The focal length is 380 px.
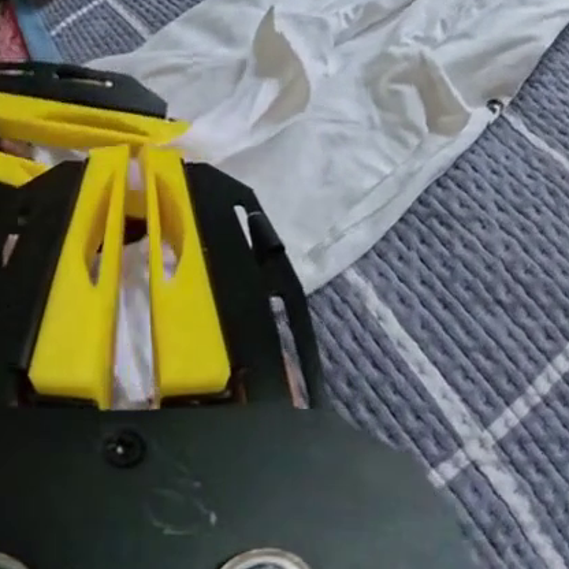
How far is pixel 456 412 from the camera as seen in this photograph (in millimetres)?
209

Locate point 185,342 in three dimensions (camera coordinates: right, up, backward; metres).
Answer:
(-0.017, -0.011, -0.071)

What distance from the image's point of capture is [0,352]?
0.057 metres

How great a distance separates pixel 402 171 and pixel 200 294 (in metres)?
0.187

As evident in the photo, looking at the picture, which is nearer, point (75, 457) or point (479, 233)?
point (75, 457)

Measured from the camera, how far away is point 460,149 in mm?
229

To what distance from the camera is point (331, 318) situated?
0.749ft

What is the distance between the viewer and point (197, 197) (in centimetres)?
9.4

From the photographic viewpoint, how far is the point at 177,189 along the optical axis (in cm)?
9.4

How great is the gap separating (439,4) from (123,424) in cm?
31.5

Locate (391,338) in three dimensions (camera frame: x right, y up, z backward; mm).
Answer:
(60, -31, -222)

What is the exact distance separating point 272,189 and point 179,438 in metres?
0.191

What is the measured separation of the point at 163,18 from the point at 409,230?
29.7 cm

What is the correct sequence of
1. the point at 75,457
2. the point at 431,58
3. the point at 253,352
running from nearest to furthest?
the point at 75,457 < the point at 253,352 < the point at 431,58

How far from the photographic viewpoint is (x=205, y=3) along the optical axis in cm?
27.3

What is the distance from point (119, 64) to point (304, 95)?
161mm

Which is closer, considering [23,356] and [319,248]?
[23,356]

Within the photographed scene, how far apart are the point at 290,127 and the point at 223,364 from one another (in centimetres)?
20.1

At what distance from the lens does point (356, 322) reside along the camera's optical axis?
22.7 cm

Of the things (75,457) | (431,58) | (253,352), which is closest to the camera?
(75,457)

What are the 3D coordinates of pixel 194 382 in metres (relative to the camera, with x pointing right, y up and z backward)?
(-0.015, -0.017, -0.067)

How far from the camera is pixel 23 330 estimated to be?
0.198 ft

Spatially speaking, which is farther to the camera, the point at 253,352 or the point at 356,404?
the point at 356,404
